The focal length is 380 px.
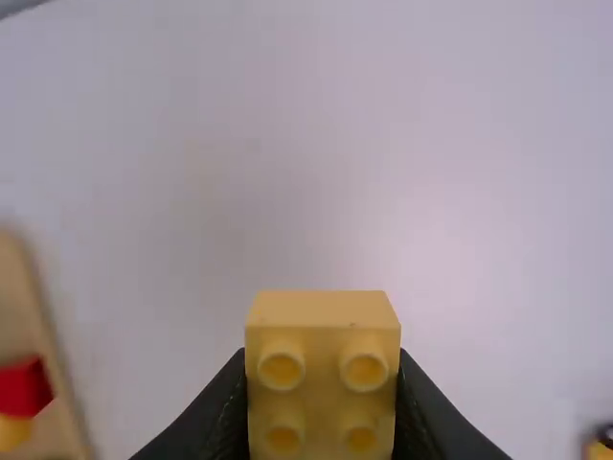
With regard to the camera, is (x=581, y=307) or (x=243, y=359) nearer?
(x=243, y=359)

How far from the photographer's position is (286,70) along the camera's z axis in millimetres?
246

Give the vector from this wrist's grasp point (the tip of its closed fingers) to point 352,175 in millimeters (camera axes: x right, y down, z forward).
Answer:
(25, -73, 152)

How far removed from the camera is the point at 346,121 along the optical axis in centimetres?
24.6

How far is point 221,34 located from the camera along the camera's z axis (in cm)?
24.7

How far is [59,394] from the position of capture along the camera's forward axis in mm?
258

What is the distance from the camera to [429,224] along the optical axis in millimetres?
246

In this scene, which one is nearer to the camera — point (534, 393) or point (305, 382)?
point (305, 382)

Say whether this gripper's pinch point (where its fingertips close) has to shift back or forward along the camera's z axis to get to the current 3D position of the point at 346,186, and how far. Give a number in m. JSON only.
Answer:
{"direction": "forward", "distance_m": 0.153}

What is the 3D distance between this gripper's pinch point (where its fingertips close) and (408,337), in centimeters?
17.0

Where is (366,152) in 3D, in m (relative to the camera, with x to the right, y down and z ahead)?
(0.034, -0.053, 0.246)

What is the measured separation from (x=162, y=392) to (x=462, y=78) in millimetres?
293

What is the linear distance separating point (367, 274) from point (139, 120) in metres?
0.185

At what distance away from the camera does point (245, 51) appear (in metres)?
0.247

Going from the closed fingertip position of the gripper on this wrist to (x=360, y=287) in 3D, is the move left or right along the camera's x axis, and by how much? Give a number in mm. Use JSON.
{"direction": "right", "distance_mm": 30}

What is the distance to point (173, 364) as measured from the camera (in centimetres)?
25.6

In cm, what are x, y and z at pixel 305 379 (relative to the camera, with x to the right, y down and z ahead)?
(-0.2, 3.1, 8.1)

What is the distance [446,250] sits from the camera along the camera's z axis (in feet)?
0.809

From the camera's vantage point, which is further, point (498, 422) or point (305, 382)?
point (498, 422)

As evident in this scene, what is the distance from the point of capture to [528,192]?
243 mm

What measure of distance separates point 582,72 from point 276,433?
0.926 ft

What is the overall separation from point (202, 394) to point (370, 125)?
0.695ft

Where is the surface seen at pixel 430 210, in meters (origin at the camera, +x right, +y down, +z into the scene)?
(0.076, -0.015, 0.246)

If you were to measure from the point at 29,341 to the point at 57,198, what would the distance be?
102mm

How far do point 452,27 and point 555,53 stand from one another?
0.223 ft
